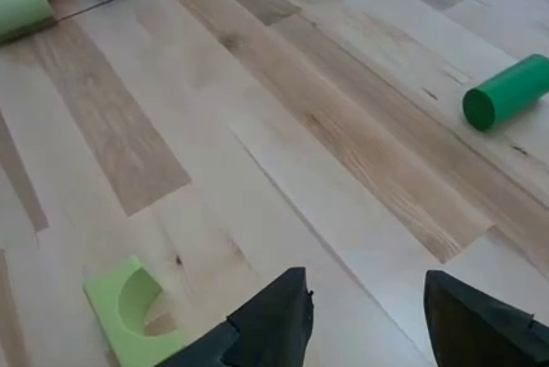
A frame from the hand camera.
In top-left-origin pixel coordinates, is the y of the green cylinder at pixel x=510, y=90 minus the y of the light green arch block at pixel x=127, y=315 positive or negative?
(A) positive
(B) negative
(B)
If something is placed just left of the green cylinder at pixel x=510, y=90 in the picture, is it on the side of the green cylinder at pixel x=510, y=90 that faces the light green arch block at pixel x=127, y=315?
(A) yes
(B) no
(A)
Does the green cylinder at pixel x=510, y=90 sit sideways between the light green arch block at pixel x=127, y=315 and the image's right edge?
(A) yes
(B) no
(A)
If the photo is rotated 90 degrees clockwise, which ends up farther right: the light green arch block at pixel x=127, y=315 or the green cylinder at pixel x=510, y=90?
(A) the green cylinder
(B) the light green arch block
(A)
